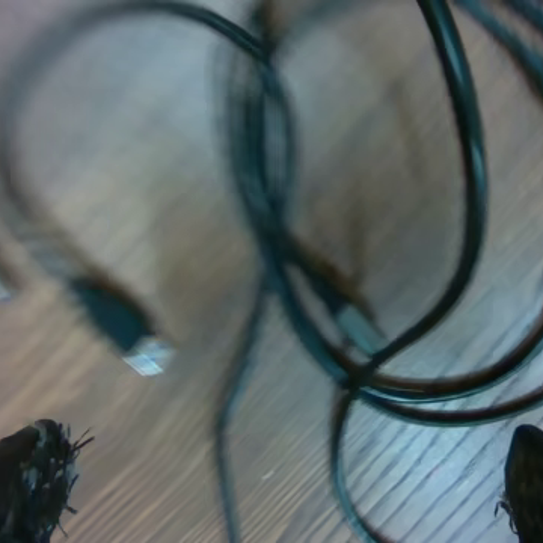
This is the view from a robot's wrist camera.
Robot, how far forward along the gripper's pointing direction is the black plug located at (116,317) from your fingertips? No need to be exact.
Approx. 0.10m.
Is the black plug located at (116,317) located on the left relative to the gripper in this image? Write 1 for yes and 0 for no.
1
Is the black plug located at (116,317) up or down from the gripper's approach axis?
Down.
